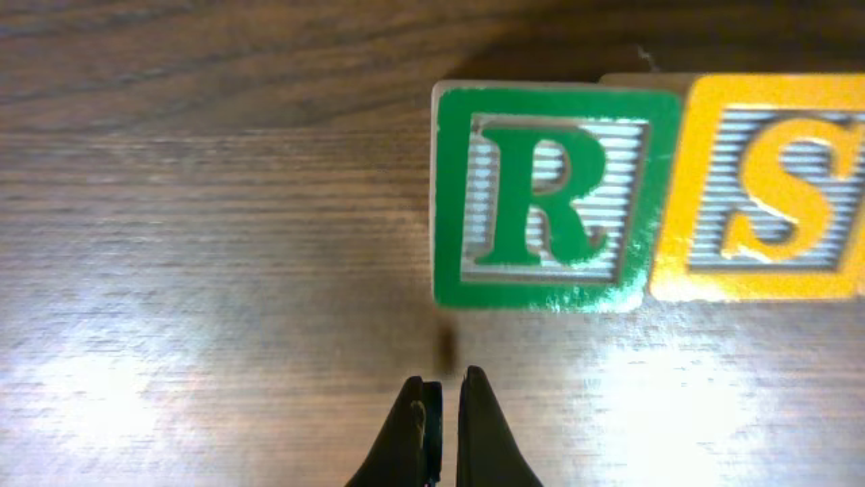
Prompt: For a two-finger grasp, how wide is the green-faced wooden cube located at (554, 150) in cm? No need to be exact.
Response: About 3 cm

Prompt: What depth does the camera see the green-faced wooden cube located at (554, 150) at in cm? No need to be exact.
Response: About 6 cm

